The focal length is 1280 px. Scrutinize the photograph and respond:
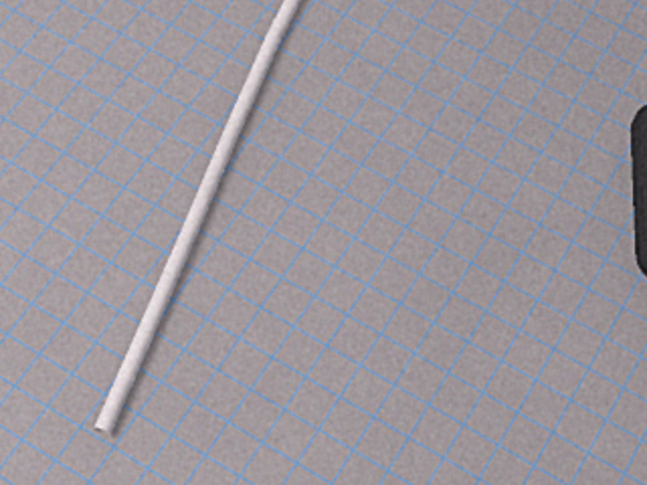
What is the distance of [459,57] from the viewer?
0.50 m

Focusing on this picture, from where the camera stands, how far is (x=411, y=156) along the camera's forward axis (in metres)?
0.48

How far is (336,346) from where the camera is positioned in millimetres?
445

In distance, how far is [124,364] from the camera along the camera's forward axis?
1.430 feet

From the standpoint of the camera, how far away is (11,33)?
0.50 m
